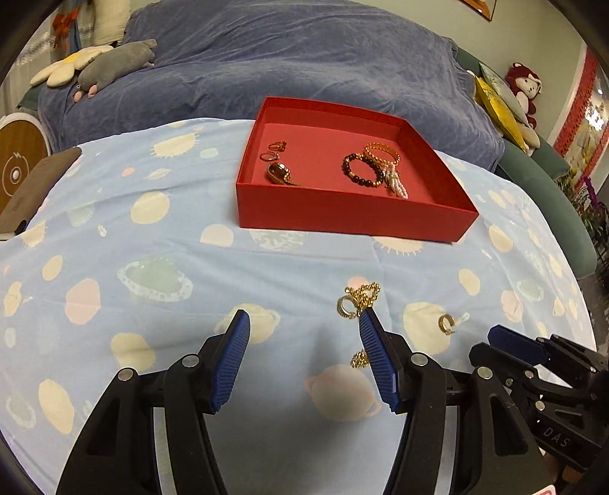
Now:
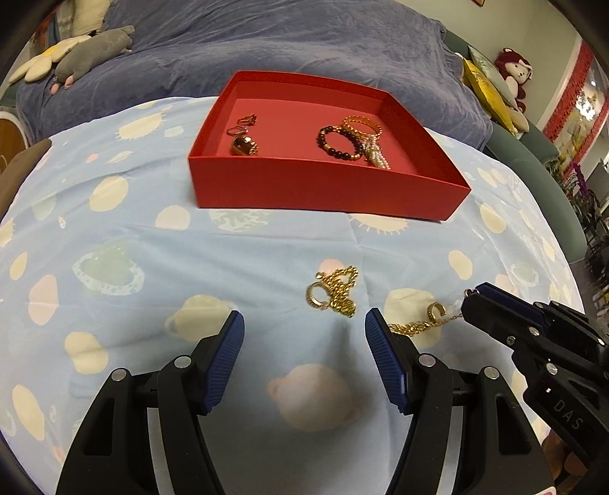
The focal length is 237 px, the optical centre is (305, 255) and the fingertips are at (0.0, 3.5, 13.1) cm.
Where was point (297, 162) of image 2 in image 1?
[328, 192]
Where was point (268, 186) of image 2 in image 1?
[305, 212]
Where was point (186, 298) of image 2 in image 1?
[233, 306]
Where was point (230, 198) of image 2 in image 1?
[268, 220]
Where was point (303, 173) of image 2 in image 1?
[336, 202]
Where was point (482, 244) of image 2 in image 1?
[489, 263]
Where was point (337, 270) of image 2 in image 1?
[362, 286]
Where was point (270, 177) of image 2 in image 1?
[307, 204]
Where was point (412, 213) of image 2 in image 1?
[427, 236]
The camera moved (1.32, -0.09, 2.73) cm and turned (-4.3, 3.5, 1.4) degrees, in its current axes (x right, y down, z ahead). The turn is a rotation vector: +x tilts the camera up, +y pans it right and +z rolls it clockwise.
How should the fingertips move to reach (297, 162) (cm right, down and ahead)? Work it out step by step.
In image 1: (328, 192)
Lens distortion: too large to triangulate
Depth by eye ≈ 14.6 cm
Right of the camera ≈ -0.5 cm
Down from the camera ≈ -6.1 cm
Offset = (right, down, depth) − fingertips = (-0.5, -6.1, 14.6) − (0.0, 3.5, 13.1) = (-0.5, -9.6, 1.5) cm
Between the fingers? no
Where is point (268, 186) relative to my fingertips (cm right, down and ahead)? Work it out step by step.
In image 1: (305, 212)
Lens distortion: small
Without the rotation = (305, 212) rotated by (4.3, -3.5, -1.4) degrees = (289, 193)
Disparity in x = 289 − 268 = 21 px
Pixels from centre = 289 − 305 = -16 px
Depth = (focal length × move right − pixels from centre × move ahead) ÷ disparity = (237 × 1.32 − (-16) × 2.73) ÷ 21 = (312.84 − (-43.68)) ÷ 21 = 356.52 ÷ 21 = 17.0 cm
Right of the camera ≈ -2.8 cm
Down from the camera ≈ -5.2 cm
Offset = (right, down, depth) − fingertips = (-2.8, -5.2, 17.0) − (0.0, 3.5, 13.1) = (-2.8, -8.7, 3.9) cm
Between the fingers? no
